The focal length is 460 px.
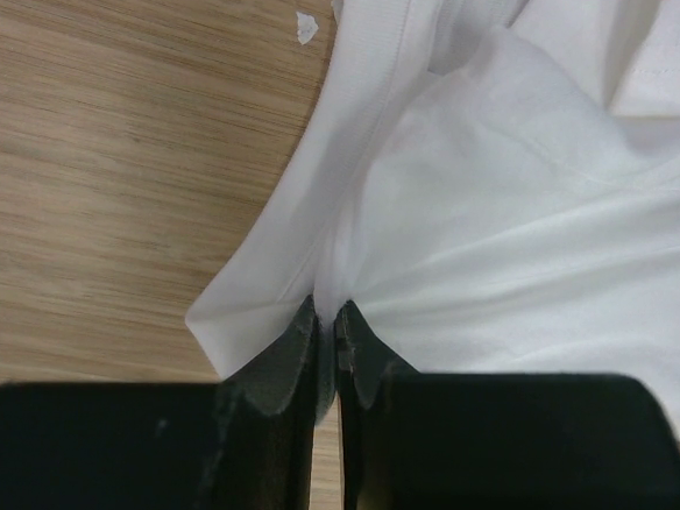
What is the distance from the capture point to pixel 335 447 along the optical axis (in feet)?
0.577

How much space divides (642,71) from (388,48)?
78 mm

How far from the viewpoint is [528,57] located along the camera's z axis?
0.130 metres

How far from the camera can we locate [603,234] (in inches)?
6.06

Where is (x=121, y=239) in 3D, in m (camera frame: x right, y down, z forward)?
(-0.065, -0.005, 0.136)

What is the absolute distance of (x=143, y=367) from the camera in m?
0.152

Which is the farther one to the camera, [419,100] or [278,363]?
[419,100]

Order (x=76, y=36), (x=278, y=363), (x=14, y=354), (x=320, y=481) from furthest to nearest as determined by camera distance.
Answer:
(x=320, y=481) → (x=14, y=354) → (x=76, y=36) → (x=278, y=363)

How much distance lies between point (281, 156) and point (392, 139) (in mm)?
33

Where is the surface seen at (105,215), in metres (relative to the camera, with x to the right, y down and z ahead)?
(-0.069, -0.011, 0.133)

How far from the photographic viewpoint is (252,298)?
14.8 cm

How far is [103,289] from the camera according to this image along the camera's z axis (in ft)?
0.462

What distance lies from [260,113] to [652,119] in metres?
0.122

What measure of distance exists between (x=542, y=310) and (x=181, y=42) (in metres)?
0.143

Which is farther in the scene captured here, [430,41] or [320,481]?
[320,481]

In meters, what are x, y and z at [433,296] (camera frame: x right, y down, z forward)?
(0.032, 0.014, 0.154)

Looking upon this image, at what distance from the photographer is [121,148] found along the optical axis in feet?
0.419

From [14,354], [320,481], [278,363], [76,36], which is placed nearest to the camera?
[278,363]

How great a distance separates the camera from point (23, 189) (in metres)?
0.128

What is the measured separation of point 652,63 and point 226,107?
126mm

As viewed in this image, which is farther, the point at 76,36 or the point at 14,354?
the point at 14,354

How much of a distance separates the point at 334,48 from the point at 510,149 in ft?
0.195

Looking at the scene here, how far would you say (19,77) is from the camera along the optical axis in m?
0.118
